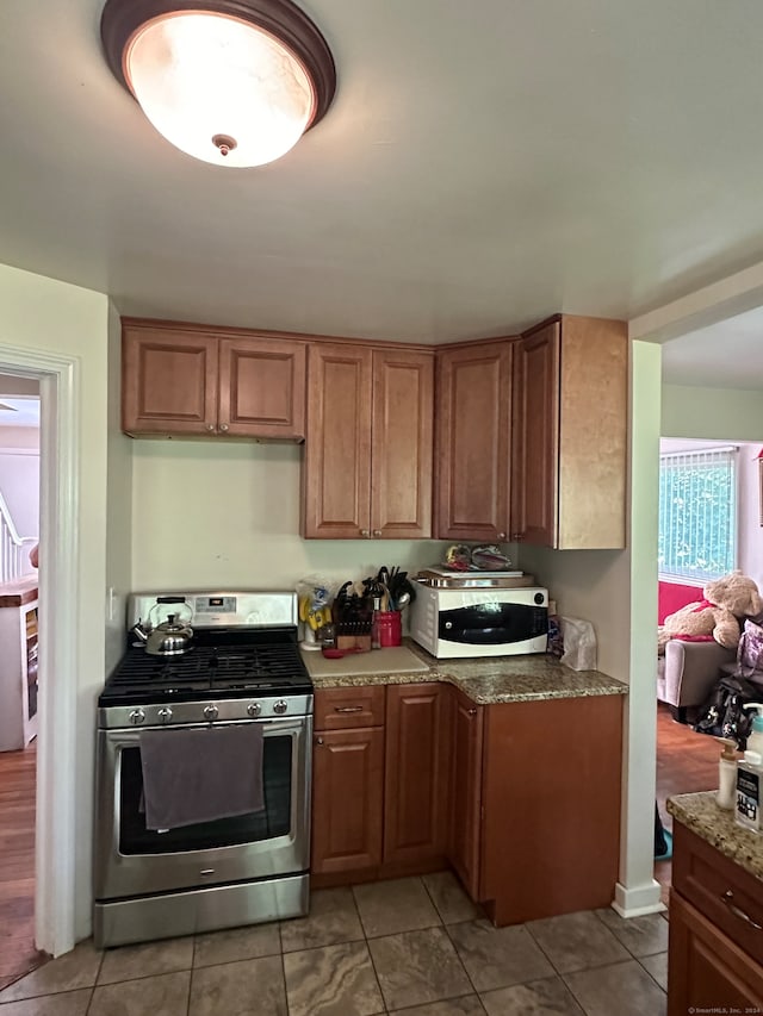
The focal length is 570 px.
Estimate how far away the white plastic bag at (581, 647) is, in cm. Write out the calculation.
Endpoints: (578, 618), (579, 671)
Real span ≈ 23.2 cm
Apparent span = √((579 − 578)² + (671 − 618)²) = 53 px
Depth = focal length × real span ÷ apparent span = 570 × 23.2 ÷ 53 = 249.5 cm
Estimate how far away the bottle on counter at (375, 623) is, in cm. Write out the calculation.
Endpoints: (376, 597), (375, 649)
Real span ≈ 25.5 cm
Apparent span = √((376 − 375)² + (649 − 597)²) = 52 px
Depth = focal length × real span ÷ apparent span = 570 × 25.5 ÷ 52 = 279.5 cm
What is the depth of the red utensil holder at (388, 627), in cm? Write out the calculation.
Endpoints: (388, 611), (388, 648)
Real span ≈ 18.3 cm
Apparent span = 648 − 611 = 37 px
Depth = focal length × real span ÷ apparent span = 570 × 18.3 ÷ 37 = 281.9 cm
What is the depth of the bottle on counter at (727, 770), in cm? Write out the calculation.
Endpoints: (730, 739), (724, 810)
Real span ≈ 17.4 cm
Apparent span = √((730 − 724)² + (810 − 739)²) = 71 px
Depth = focal length × real span ÷ apparent span = 570 × 17.4 ÷ 71 = 139.7 cm
